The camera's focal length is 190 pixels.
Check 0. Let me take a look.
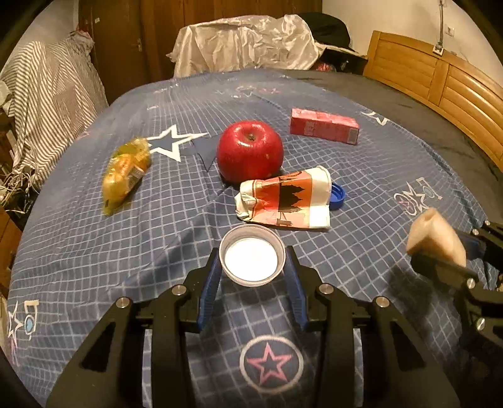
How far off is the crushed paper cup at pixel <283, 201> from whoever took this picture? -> 16.8 centimeters.
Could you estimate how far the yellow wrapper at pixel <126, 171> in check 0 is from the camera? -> 18.3 centimeters.
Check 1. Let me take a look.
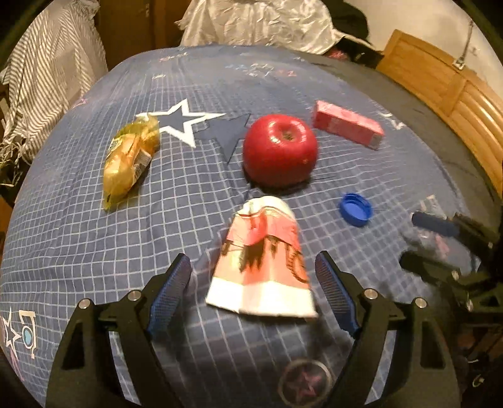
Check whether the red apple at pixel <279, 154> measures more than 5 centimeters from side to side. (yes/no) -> Yes.
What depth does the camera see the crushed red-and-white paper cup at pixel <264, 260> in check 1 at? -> 10.7 centimeters.
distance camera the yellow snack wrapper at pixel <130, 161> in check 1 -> 14.7 centimeters.
